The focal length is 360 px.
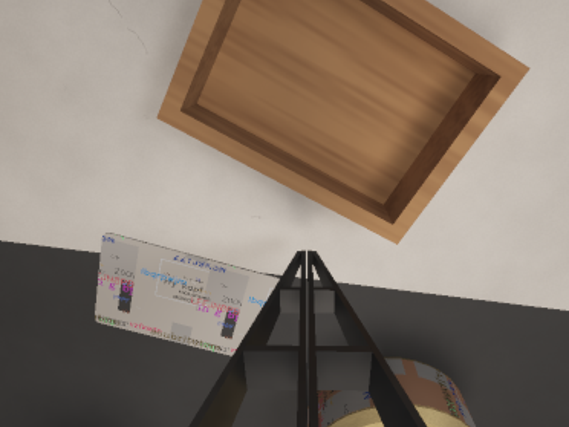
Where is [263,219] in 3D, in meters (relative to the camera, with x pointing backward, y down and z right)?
(-0.161, 0.002, -0.009)

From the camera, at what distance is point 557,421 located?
0.656ft

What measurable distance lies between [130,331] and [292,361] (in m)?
0.129

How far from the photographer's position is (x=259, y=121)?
5.50 inches

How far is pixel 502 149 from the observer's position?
0.459 feet

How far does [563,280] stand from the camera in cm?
16.2

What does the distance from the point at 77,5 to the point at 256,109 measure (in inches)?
2.91

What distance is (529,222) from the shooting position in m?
0.152

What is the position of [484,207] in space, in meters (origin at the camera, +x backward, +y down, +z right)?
(-0.151, -0.003, 0.085)

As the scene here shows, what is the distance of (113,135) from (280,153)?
2.77 inches

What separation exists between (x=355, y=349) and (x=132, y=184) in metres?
0.116

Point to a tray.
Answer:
(332, 74)

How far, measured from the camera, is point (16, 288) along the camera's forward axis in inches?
7.38

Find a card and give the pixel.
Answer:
(178, 294)

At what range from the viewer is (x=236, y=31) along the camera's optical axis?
127 millimetres

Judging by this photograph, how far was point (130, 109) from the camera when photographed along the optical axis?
0.474 feet

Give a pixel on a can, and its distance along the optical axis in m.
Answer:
(435,406), 0.161 m
